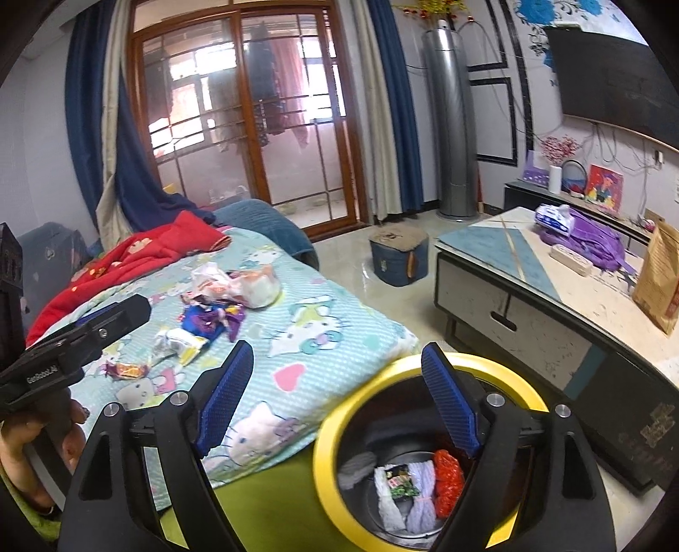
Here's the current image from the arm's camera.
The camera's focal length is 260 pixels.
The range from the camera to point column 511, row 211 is 1.00 m.
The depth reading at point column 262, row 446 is 0.21 m.
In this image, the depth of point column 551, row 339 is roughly 0.50 m.
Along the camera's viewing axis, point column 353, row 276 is 1.56 m out.
